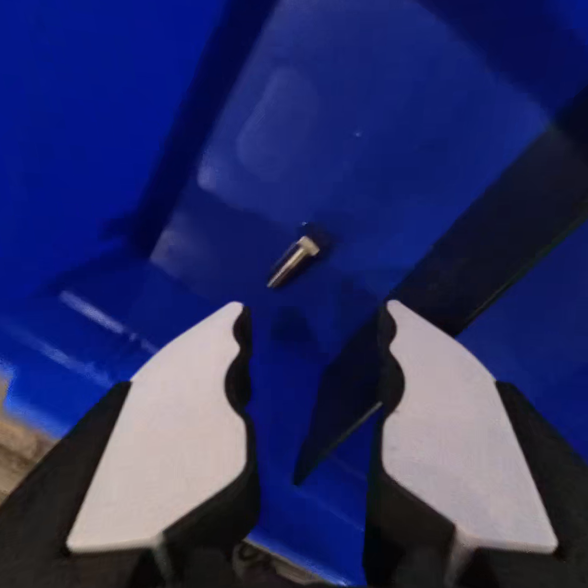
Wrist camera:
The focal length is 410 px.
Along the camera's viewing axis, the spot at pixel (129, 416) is 83 mm out.
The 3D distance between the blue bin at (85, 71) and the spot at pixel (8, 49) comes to 26 mm.
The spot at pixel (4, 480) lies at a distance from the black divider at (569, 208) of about 2144 mm.
